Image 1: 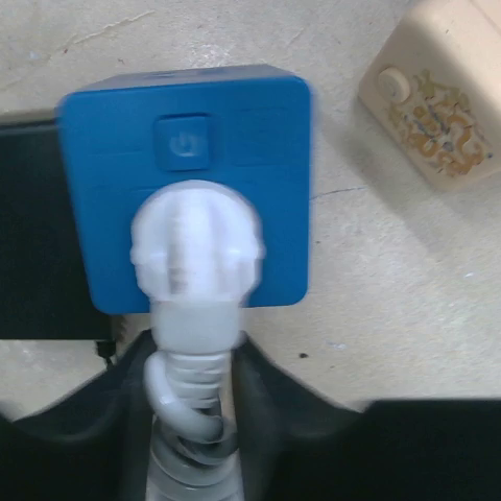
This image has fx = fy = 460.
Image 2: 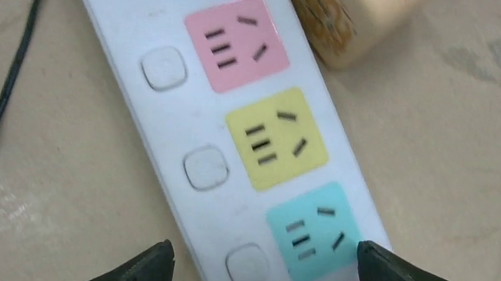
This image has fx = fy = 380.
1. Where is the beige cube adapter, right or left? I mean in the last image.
Right
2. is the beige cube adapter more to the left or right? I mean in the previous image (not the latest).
Right
